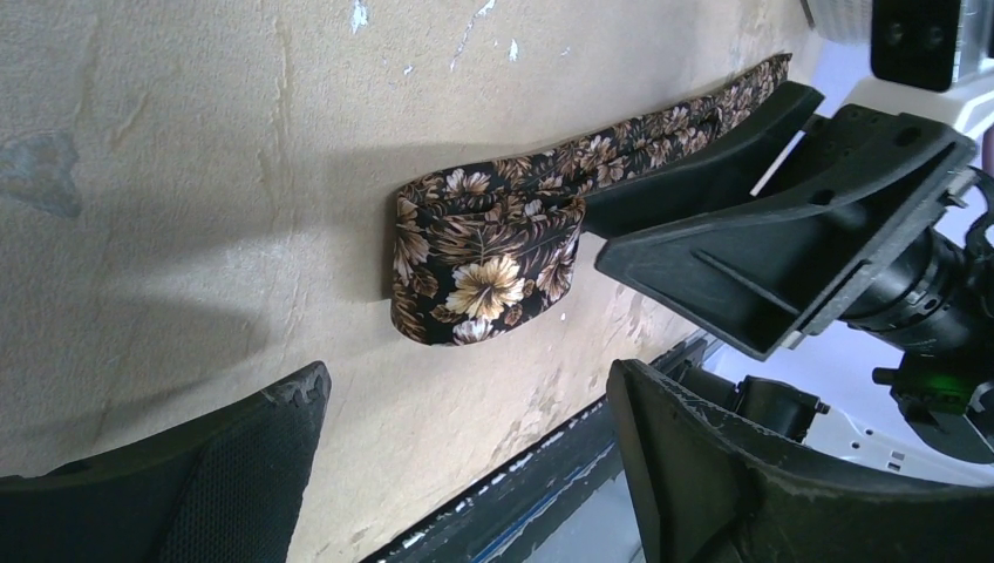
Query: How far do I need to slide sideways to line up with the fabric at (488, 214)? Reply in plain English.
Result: It's 0.002 metres right.
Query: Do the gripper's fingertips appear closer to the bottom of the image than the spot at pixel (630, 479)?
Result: No.
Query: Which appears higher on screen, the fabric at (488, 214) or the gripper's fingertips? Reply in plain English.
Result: The fabric at (488, 214) is higher in the image.
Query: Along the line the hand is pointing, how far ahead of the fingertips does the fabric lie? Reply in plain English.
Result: 0.053 metres forward.
